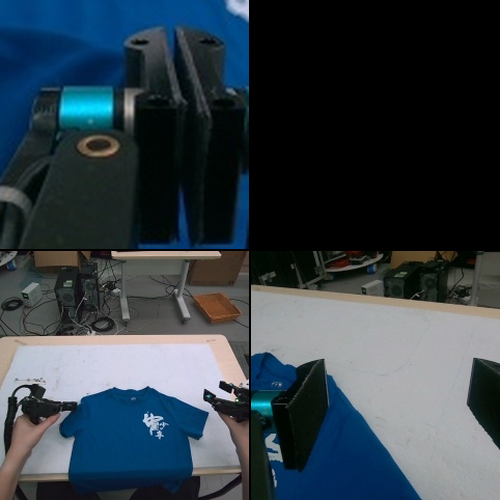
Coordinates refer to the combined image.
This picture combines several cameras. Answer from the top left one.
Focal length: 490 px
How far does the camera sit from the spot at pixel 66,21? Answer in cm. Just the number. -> 22.1
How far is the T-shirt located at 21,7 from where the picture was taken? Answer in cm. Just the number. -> 20.9
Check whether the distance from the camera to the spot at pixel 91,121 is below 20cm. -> yes
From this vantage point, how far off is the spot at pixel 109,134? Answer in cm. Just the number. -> 7.9
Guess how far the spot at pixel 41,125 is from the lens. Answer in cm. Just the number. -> 8.9
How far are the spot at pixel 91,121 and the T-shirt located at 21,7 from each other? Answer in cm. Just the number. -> 13.5
